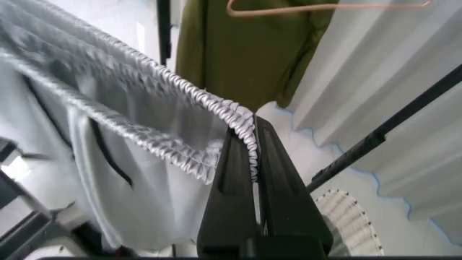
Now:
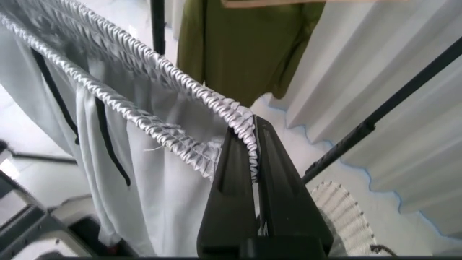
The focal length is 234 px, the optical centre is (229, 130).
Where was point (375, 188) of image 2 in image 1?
[383, 194]
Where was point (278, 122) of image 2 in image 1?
[284, 124]
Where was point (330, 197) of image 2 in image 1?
[336, 205]
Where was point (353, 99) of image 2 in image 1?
[362, 103]
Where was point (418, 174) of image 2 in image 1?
[428, 181]
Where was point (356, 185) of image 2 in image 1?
[363, 191]
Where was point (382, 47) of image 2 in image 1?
[394, 51]
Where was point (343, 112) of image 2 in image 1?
[351, 116]
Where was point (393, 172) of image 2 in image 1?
[402, 179]
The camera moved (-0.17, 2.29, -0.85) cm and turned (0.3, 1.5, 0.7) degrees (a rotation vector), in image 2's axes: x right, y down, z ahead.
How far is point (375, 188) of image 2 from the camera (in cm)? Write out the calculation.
In image 1: (383, 194)
Lens distortion: small
With the camera's turn undone = (383, 194) rotated by (-0.3, -1.5, -0.7) degrees = (375, 192)
Parallax in y = 192 - 188 = 4 px, too small to triangulate
Depth by eye: about 128.9 cm
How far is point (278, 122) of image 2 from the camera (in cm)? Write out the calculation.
In image 1: (284, 124)
Lens distortion: small
With the camera's turn undone = (284, 124) rotated by (-0.3, -1.5, -0.7) degrees = (277, 125)
Parallax in y = 125 - 122 = 3 px, too small to triangulate
Depth by eye: about 143.6 cm
